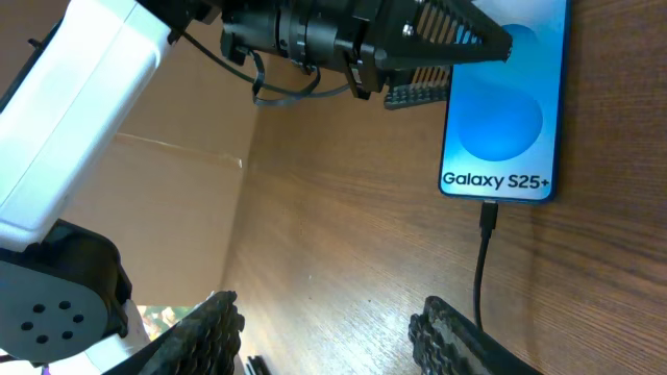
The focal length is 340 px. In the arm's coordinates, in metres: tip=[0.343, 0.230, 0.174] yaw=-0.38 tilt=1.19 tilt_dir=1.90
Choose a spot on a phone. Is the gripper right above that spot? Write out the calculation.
Phone: pixel (498, 163)
Spot straight below the gripper: (616, 313)
Error right in the image: about -0.041 m
Error up in the image: about 0.102 m
Image right, in the arm's axes = (cos(yaw), sin(yaw)) = (cos(-0.38), sin(-0.38)) = (0.929, -0.371)
Image up, in the arm's axes = (-sin(yaw), cos(yaw)) = (0.371, 0.929)
Move = error right * image right + error up * image up = -0.041 * (0.929, -0.371) + 0.102 * (0.371, 0.929) = (0.000, 0.110) m
Goal = tip + move = (0.343, 0.230) + (0.000, 0.110) = (0.343, 0.340) m
Distance to move = sqrt(0.000^2 + 0.110^2) = 0.110 m
Lined up (within 0.02 m)? 0.110 >= 0.02, so no
